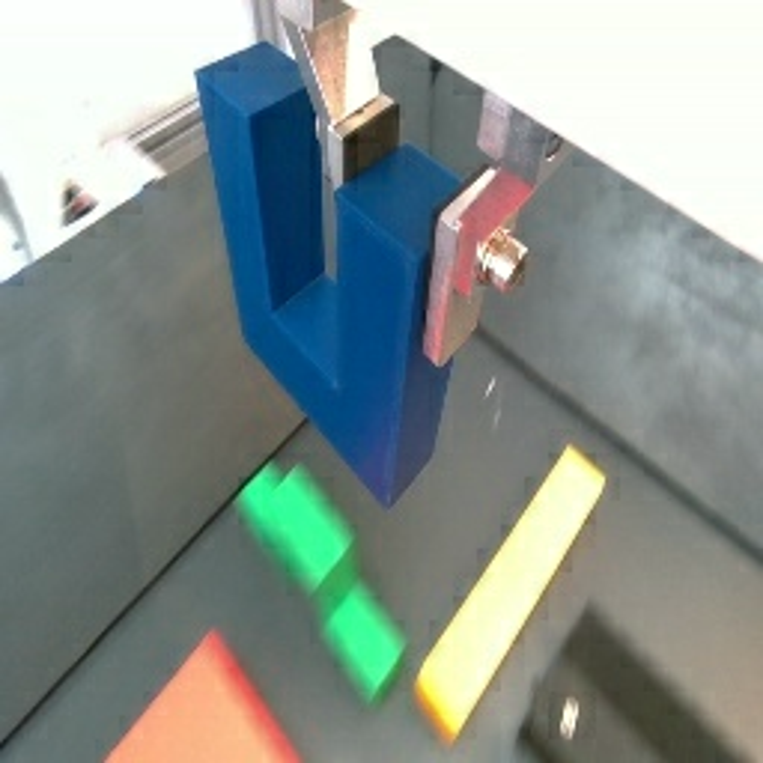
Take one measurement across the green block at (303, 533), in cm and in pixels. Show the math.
True span ≈ 10.5 cm
Opposite edges: (263, 481), (347, 589)
Span in pixels = sqrt((347 - 263)^2 + (589 - 481)^2) = 137 px
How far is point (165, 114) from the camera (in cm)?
75.6
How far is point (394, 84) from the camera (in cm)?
51.8
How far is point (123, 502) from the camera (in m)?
0.376
